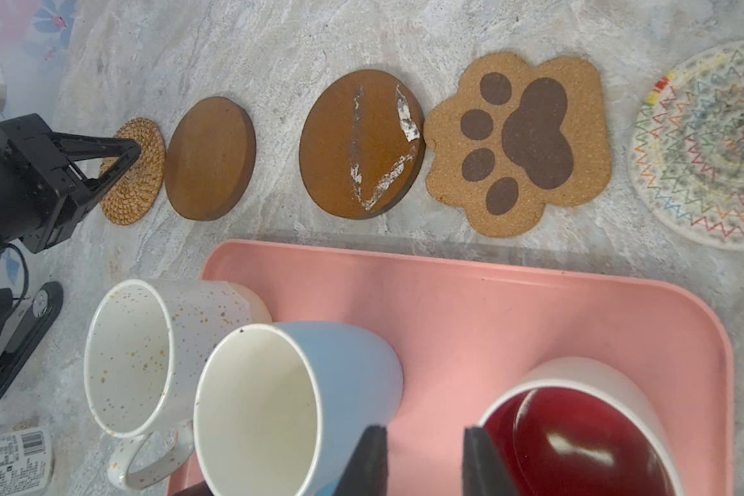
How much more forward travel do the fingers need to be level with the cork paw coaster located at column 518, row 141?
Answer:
Looking down the gripper's axis, the fingertips are behind the cork paw coaster located at column 518, row 141 by 8 inches.
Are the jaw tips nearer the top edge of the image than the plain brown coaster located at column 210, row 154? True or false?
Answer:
False.
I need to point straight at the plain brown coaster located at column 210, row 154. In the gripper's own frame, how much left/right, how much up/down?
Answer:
The in-plane displacement from the gripper axis to the plain brown coaster located at column 210, row 154 amounts to 8 inches to the left and 2 inches down.
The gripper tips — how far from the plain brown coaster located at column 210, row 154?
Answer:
The distance from the fingertips to the plain brown coaster located at column 210, row 154 is 15 inches.
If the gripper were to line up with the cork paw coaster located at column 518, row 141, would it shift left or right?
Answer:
Relative to the gripper, the cork paw coaster located at column 518, row 141 is on the right.
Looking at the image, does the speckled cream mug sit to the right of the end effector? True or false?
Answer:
false
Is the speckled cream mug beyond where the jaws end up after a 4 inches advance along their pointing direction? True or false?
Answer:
true
